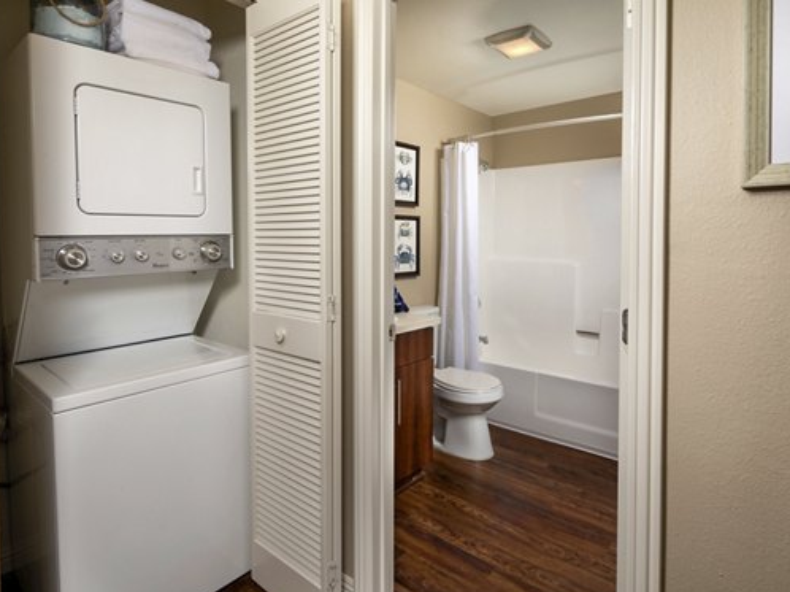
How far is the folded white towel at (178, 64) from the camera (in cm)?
176.5
